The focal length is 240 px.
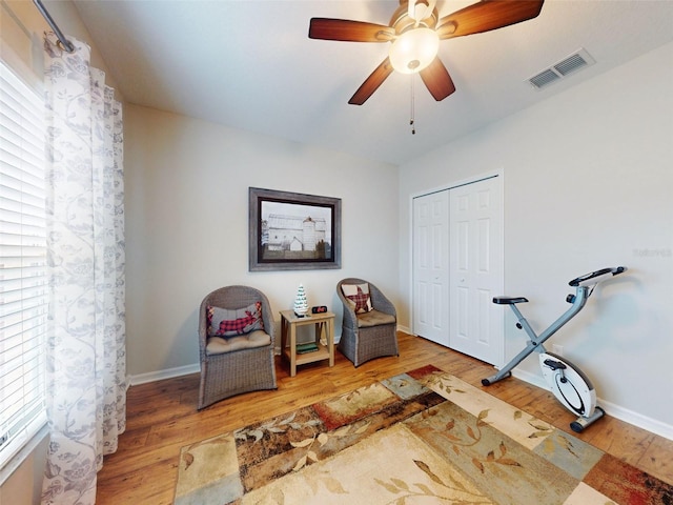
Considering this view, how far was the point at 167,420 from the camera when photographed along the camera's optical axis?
180cm

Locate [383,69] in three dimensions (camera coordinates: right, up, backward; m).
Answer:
(0.29, 1.14, -1.48)

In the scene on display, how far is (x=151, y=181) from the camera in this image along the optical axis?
2348mm

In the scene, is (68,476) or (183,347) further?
(183,347)

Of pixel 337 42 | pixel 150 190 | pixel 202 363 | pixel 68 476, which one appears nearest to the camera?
pixel 68 476

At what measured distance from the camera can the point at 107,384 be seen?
1441mm

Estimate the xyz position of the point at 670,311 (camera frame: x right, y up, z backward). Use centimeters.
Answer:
(230, -41, -162)

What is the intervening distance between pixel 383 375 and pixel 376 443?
2.91 ft

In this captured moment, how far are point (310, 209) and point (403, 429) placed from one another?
2430mm

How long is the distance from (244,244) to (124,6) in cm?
191

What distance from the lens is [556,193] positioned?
84.2 inches

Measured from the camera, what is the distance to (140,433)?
5.46ft

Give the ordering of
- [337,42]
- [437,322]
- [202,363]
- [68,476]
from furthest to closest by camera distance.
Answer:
[437,322]
[202,363]
[337,42]
[68,476]

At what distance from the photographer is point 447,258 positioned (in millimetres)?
3117

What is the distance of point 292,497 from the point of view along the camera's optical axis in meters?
1.23

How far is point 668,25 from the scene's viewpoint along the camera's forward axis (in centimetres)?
148

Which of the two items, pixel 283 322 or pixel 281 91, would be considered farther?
pixel 283 322

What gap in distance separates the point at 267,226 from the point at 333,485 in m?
2.35

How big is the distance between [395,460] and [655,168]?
2.67 metres

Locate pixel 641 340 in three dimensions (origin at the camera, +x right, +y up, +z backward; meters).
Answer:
(2.22, -0.64, -1.72)

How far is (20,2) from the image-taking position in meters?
0.98

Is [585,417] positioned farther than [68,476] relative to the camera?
Yes

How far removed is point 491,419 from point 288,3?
3084mm
